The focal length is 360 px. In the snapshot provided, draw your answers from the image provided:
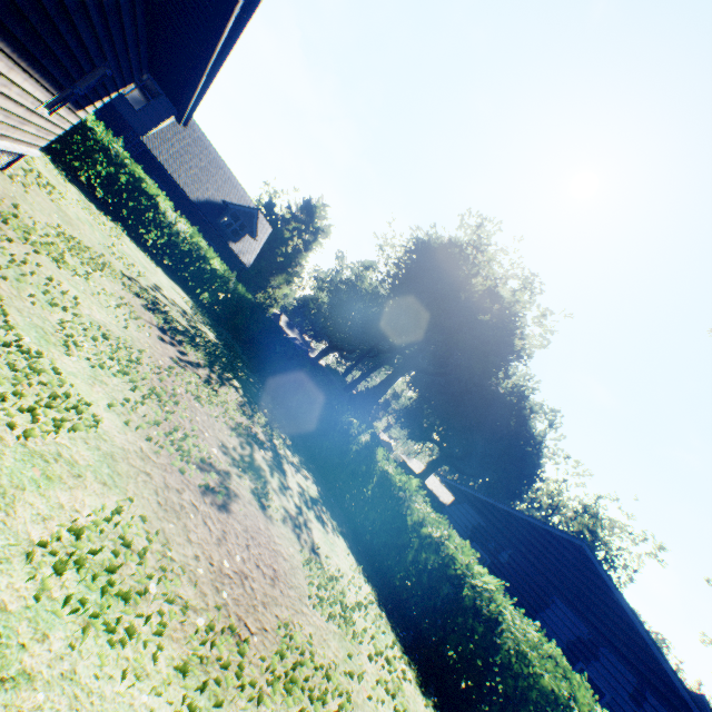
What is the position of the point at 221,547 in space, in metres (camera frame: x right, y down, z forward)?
(-1.81, 2.59, 4.81)

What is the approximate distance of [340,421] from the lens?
14.7m

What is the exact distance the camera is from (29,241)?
6734mm

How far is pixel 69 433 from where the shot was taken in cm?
401

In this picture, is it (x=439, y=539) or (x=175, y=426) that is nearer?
(x=175, y=426)

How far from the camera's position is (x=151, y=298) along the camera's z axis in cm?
1148

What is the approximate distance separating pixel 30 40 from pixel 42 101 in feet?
8.37

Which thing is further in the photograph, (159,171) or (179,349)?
(159,171)

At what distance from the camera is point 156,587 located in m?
3.53

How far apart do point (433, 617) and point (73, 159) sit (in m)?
21.1

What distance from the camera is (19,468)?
319cm

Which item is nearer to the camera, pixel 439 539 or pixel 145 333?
pixel 145 333

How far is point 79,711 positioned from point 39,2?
6675mm

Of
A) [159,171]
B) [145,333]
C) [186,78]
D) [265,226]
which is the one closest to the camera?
[186,78]

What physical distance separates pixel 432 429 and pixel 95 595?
193 ft

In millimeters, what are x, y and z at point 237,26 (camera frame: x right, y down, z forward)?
(-1224, -3408, 3678)

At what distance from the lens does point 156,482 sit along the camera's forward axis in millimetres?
4617

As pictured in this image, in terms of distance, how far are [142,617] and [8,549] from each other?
1.25 m

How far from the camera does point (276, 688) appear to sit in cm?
361

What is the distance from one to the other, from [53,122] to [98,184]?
31.8ft

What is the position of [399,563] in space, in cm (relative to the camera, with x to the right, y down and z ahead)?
(118, 557, 955)

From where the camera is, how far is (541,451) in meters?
51.2

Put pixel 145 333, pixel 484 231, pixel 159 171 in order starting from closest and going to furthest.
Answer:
pixel 145 333
pixel 159 171
pixel 484 231
